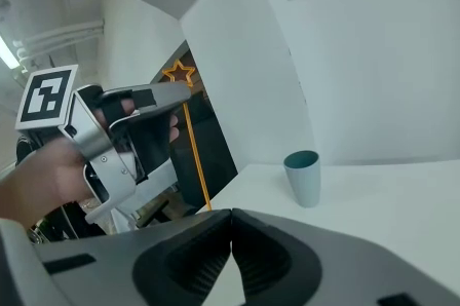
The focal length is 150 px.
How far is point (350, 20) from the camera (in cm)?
35.8
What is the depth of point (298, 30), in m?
0.438
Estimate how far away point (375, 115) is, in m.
0.429
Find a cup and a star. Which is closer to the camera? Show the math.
Cup: pixel (303, 179), depth ≈ 29.6 cm
Star: pixel (179, 72), depth ≈ 20.5 cm
Depths: 20.5 < 29.6
Answer: star
